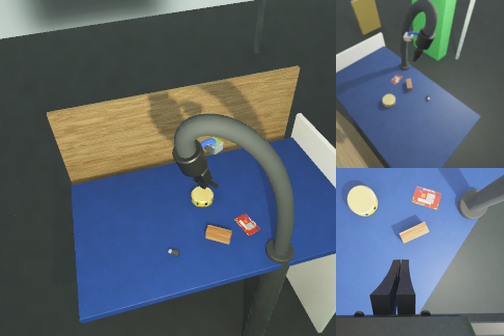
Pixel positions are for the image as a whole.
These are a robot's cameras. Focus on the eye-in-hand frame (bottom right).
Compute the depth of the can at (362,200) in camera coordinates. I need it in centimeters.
36.1 cm
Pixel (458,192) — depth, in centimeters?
42.0 cm
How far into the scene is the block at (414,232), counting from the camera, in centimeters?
38.0 cm
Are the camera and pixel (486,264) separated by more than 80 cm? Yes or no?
yes
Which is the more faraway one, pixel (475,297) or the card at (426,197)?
pixel (475,297)
